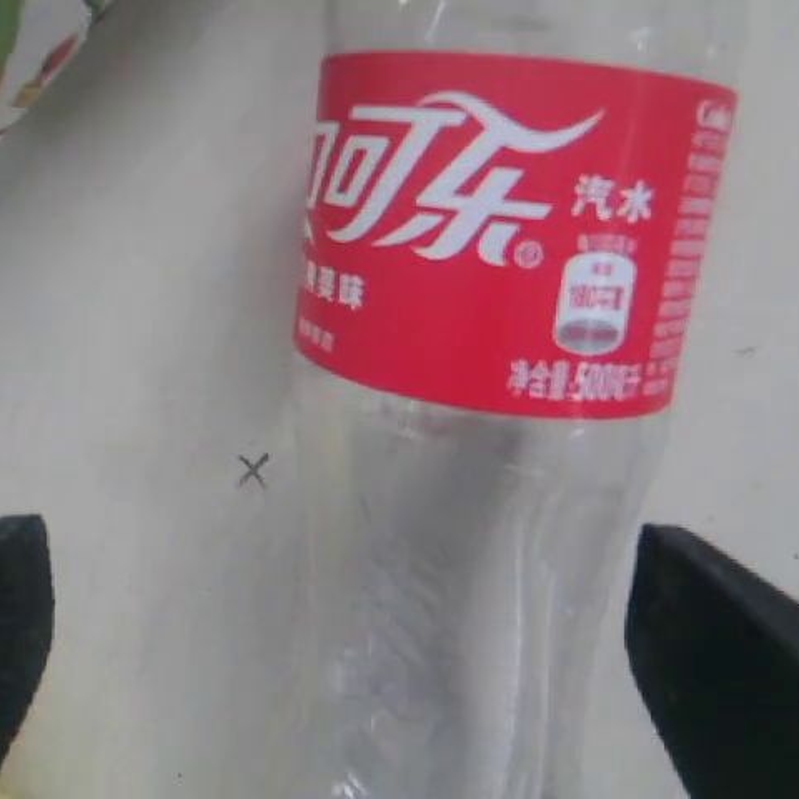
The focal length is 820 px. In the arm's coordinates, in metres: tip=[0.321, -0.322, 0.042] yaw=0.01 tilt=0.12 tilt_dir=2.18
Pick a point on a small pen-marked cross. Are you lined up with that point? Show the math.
Small pen-marked cross: pixel (253, 471)
Going straight down, the gripper lands at: (367, 443)
Gap right in the picture ≈ -0.025 m
Gap up in the picture ≈ -0.009 m
Picture right, in the arm's axes = (cos(yaw), sin(yaw)) = (cos(0.01), sin(0.01)) = (1.000, 0.010)
Picture up, in the arm's axes = (-sin(yaw), cos(yaw)) = (-0.010, 1.000)
Move = gap right * picture right + gap up * picture up = -0.025 * (1.000, 0.010) + (-0.009) * (-0.010, 1.000) = (-0.025, -0.009) m
Goal = tip + move = (0.321, -0.322) + (-0.025, -0.009) = (0.296, -0.331) m
Length of the move = sqrt((-0.025)^2 + (-0.009)^2) = 0.027 m
Lined up (within 0.02 m)? 0.027 >= 0.02, so no
